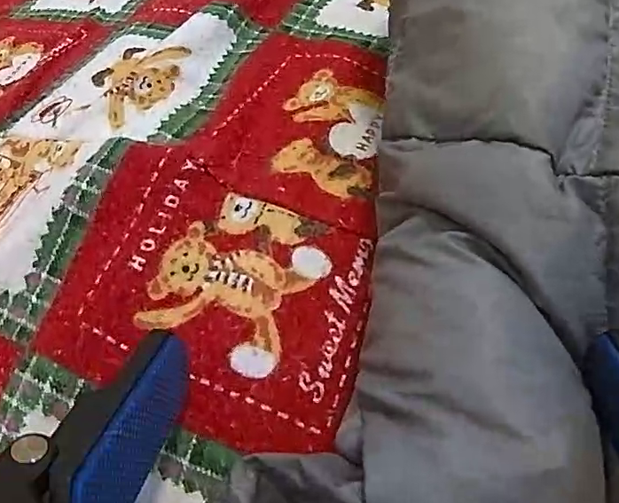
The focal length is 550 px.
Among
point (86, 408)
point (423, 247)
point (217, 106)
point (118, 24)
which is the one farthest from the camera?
point (118, 24)

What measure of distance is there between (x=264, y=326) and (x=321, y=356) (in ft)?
0.050

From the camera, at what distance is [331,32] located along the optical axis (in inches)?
7.66

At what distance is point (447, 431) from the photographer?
9.4 cm

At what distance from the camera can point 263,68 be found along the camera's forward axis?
0.600 ft

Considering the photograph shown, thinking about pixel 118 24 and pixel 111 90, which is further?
pixel 118 24

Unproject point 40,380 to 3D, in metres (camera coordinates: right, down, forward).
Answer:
(-0.067, 0.033, 0.121)

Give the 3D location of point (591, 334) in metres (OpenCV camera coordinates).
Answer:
(0.059, 0.019, 0.105)

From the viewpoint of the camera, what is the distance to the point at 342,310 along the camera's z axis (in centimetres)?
12.9

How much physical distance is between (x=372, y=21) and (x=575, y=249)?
0.437 ft

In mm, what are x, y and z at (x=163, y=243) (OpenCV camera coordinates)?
(-39, -1, 142)

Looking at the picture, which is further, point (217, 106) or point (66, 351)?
point (217, 106)

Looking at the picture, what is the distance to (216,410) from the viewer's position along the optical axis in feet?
0.381

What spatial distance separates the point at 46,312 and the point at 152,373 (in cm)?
5.0

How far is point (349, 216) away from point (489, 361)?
0.061 m

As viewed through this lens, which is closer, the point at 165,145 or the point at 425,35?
the point at 425,35

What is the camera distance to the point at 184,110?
0.569 feet

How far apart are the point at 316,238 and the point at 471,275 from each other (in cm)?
4.7

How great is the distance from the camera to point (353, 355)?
0.122 metres

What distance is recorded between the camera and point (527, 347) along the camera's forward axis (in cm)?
9.8

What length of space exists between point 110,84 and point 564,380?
177mm

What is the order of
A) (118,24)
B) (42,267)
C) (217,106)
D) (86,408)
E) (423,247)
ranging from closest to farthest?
(86,408), (423,247), (42,267), (217,106), (118,24)

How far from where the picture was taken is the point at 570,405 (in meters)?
0.094
